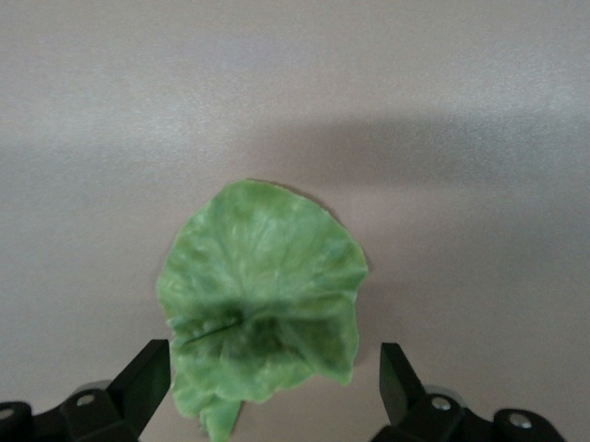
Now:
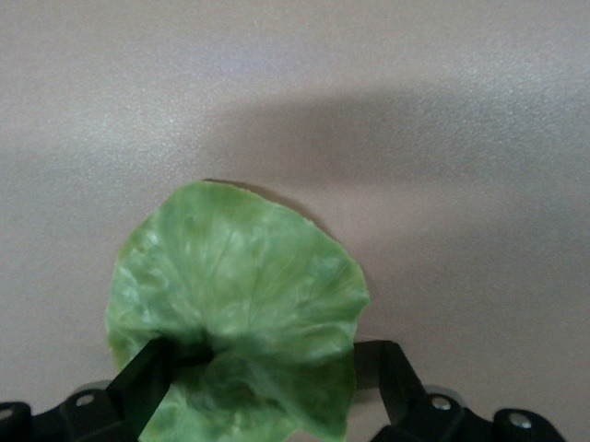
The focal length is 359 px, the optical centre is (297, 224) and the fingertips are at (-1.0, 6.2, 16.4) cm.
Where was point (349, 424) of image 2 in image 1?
[354, 369]
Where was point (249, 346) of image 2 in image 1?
[277, 305]
